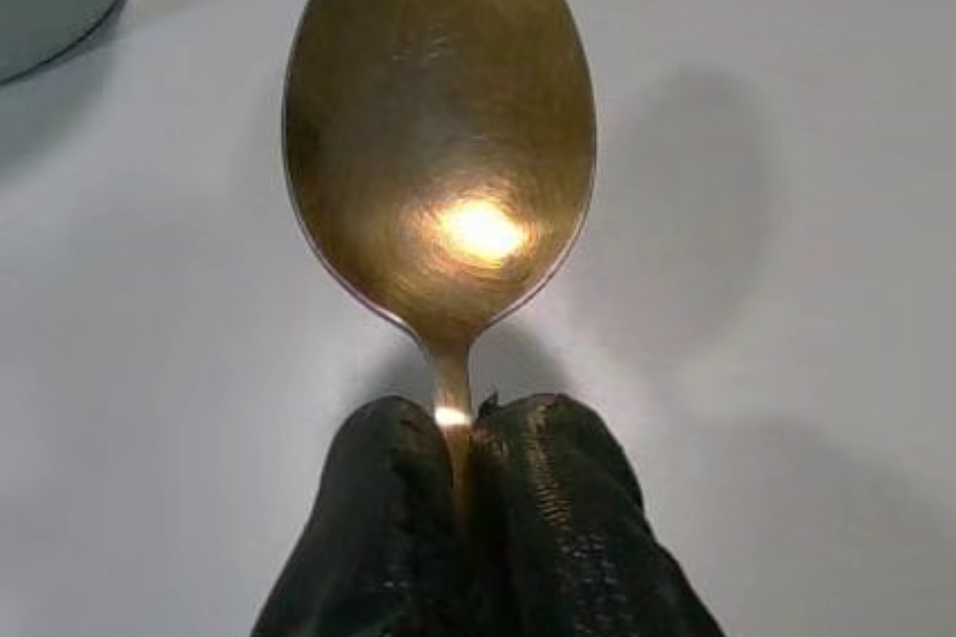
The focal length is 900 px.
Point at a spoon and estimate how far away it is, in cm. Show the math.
Position in the image: (443, 112)
Endpoints: (289, 186), (588, 186)
Size in the image = 588 - 289 = 299 px
Physical size ~ 4.0 cm
Distance from the camera = focal length * physical size / size in the image = 900 * 4.0 / 299 = 12.0 cm
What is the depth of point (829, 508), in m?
0.140
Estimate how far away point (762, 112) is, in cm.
17.6
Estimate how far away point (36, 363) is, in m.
0.168
